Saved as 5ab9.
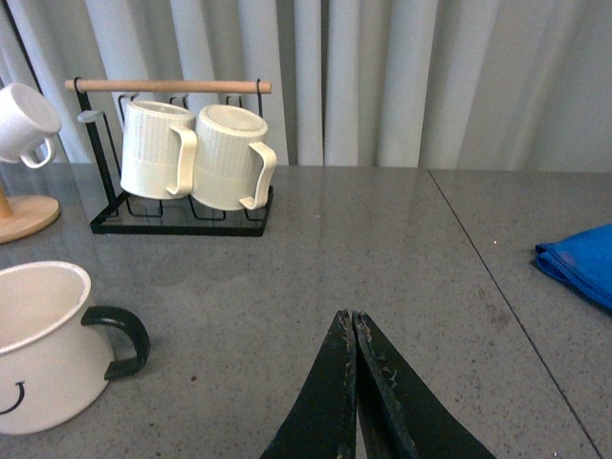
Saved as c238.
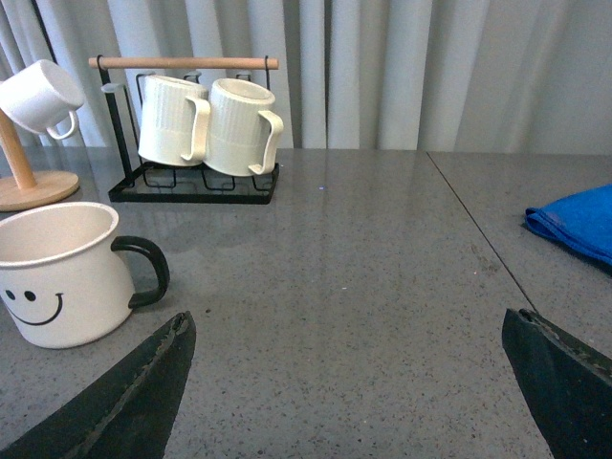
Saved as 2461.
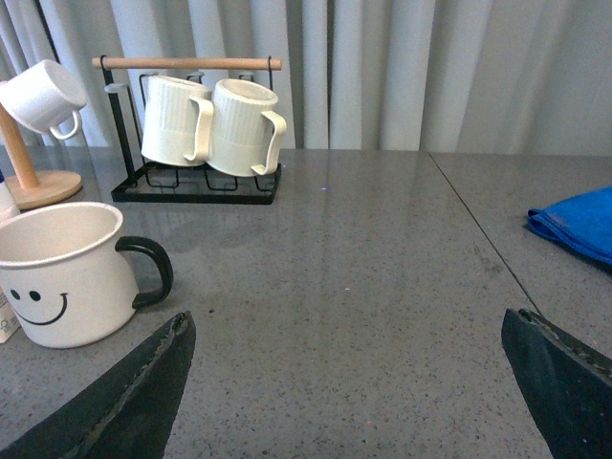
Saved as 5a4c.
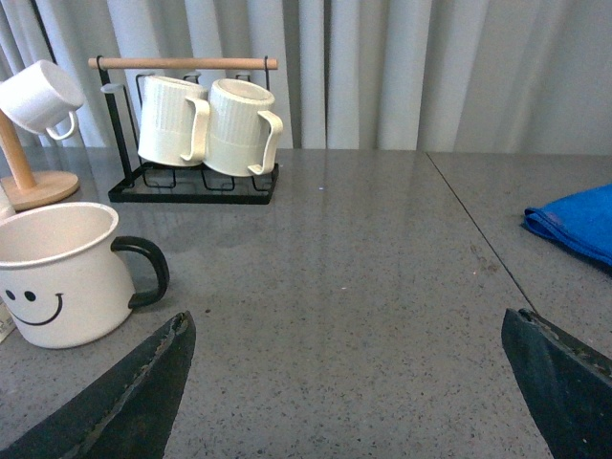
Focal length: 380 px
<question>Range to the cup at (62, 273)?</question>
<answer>About 10 inches</answer>
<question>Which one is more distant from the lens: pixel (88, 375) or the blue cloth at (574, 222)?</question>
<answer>The blue cloth at (574, 222)</answer>
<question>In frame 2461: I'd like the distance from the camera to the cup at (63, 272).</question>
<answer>About 10 inches</answer>
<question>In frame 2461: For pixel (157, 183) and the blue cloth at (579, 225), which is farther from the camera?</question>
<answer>Pixel (157, 183)</answer>
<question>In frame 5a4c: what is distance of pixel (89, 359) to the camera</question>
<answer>About 11 inches</answer>
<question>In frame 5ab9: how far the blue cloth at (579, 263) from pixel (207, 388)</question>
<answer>About 16 inches</answer>
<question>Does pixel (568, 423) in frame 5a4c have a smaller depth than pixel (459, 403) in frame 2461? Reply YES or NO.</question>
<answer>YES</answer>
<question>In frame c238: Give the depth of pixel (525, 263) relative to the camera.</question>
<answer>About 16 inches</answer>
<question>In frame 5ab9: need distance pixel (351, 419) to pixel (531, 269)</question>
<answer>About 18 inches</answer>
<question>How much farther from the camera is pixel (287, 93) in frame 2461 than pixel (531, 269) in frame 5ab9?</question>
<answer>11 inches</answer>
